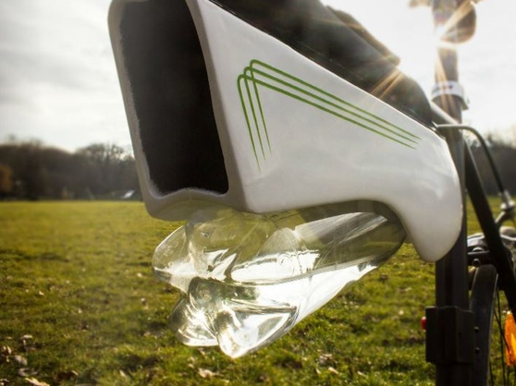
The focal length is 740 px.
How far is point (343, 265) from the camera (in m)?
0.74
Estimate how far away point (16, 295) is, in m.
0.88
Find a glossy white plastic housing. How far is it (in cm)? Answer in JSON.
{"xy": [298, 133], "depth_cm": 61.0}
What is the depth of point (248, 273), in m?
0.67
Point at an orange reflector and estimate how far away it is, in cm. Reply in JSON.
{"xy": [511, 341], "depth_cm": 104.2}
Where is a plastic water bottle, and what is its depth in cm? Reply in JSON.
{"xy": [267, 268], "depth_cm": 67.7}
